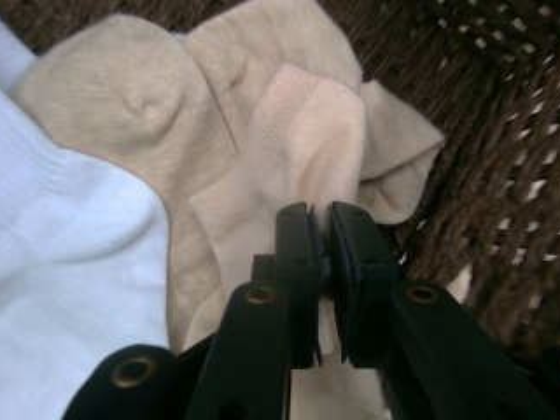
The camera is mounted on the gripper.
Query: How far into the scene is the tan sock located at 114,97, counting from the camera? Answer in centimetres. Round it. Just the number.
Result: 13
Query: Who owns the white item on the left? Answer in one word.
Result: Unknown
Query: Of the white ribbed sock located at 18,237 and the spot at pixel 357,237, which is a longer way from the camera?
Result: white ribbed sock located at 18,237
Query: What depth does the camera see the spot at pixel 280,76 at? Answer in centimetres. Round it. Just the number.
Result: 13
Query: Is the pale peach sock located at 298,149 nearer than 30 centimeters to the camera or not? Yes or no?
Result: yes
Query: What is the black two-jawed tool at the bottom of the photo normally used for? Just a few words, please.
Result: gripping and picking up objects
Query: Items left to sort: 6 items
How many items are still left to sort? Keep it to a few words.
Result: 6 items
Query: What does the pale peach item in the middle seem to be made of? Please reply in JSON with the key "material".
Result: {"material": "knitted fabric"}
